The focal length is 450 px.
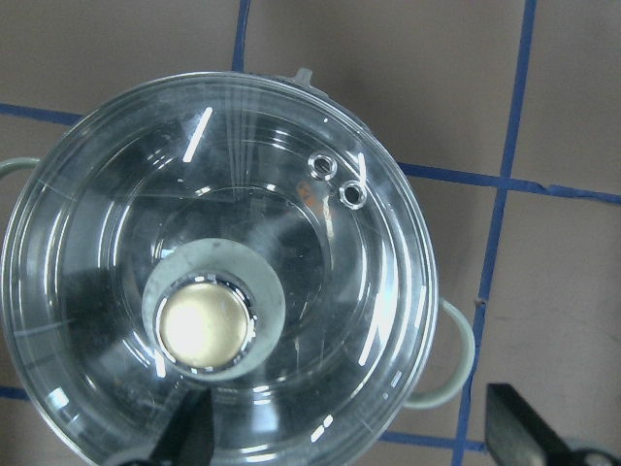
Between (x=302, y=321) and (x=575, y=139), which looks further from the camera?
(x=575, y=139)

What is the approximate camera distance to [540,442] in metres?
0.110

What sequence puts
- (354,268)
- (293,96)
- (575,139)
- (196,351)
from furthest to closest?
(575,139) > (354,268) > (293,96) > (196,351)

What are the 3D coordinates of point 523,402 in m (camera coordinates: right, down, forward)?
(0.061, 0.049, 0.130)

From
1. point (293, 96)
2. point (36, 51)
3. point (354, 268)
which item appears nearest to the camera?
point (293, 96)

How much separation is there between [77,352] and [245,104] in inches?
6.86

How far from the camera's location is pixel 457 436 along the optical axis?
1.329 ft

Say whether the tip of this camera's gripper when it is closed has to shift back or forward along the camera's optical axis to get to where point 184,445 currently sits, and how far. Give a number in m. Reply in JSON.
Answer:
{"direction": "back", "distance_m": 0.045}

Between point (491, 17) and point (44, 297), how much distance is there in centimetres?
39.1

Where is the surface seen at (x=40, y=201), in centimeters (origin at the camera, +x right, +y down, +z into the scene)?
(-14.5, -1.7, 24.1)

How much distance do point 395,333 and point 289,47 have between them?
0.799 feet

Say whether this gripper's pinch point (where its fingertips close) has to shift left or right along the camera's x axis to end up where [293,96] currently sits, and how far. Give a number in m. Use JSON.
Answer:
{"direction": "left", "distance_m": 0.022}

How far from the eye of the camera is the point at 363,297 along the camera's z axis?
320 mm

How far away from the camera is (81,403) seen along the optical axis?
256mm

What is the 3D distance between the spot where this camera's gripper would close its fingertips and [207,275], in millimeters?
78

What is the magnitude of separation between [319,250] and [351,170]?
81 millimetres

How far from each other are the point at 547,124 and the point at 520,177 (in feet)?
0.164

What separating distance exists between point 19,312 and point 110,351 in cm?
5.8

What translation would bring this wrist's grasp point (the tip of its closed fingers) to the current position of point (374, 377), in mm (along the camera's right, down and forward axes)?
(27, 34, 126)

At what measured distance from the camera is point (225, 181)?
0.322m

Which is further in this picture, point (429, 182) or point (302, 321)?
point (429, 182)

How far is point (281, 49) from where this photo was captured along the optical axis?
37.2 cm

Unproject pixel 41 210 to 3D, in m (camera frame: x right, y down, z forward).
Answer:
(-0.146, -0.012, 0.242)

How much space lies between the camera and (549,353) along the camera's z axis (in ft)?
1.324

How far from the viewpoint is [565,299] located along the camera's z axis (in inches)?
15.76

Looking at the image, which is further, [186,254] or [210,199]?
[210,199]

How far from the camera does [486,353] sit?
401 mm
